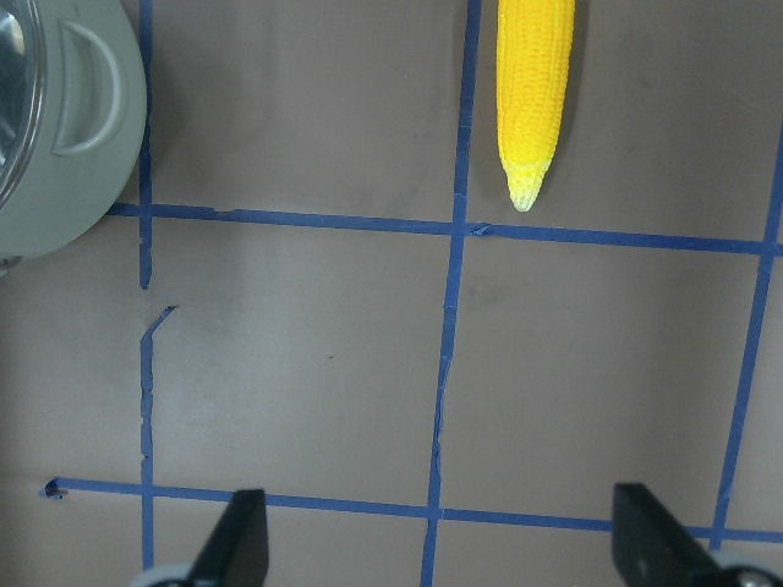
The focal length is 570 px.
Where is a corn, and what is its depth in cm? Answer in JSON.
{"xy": [534, 27], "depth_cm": 36.5}
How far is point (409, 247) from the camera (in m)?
0.438
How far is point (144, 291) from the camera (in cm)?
45.3
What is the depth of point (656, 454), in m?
0.460
